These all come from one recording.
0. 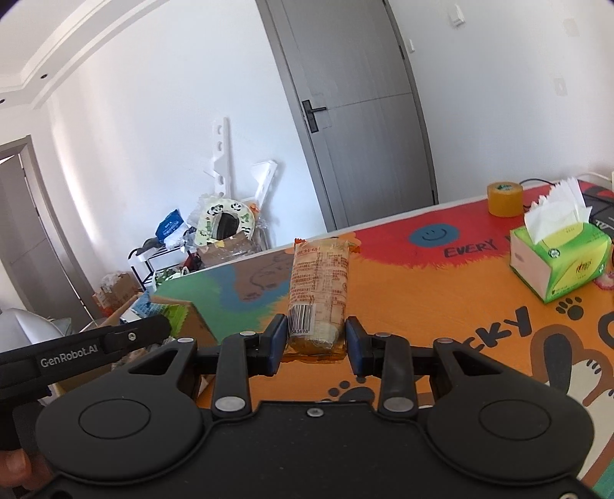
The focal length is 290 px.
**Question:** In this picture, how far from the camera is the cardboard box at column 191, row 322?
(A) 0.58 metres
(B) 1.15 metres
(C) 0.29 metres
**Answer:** C

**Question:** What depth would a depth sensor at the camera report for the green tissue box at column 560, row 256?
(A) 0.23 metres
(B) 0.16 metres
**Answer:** A

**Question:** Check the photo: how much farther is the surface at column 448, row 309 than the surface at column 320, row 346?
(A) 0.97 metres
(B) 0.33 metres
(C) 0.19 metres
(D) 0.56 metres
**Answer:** C

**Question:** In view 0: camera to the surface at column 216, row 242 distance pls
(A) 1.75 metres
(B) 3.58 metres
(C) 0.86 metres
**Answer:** A

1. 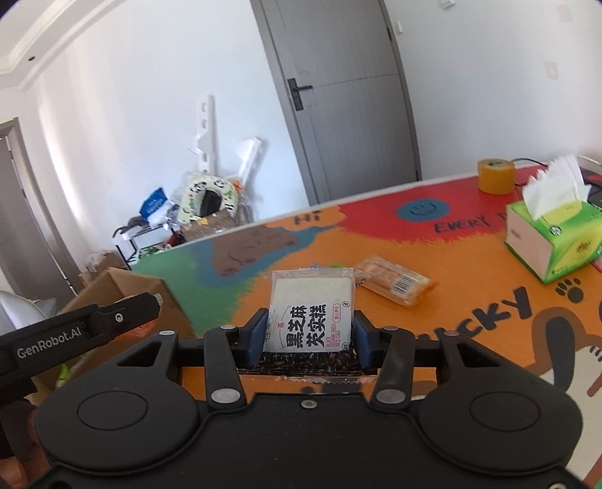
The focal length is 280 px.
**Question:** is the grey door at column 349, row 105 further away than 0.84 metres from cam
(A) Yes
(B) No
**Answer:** A

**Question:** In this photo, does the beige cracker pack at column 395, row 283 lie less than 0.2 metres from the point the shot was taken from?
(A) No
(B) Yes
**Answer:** A

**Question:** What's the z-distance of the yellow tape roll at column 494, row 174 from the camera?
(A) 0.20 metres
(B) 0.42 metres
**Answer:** B

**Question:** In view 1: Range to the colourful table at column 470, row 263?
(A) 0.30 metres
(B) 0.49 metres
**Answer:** A

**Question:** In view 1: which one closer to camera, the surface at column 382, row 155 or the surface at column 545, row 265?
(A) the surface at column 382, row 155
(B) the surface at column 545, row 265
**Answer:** B

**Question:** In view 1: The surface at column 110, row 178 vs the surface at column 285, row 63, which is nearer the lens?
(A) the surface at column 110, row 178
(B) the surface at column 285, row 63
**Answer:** B

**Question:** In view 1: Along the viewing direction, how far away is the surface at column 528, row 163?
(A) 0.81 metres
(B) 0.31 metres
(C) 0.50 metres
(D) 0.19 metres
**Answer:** C

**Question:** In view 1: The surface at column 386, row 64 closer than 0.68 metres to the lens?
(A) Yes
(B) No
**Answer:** B

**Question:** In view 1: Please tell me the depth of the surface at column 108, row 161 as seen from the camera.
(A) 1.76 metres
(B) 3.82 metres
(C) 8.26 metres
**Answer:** A

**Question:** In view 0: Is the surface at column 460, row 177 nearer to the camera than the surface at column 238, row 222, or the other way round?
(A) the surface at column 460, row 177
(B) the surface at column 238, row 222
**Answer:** A

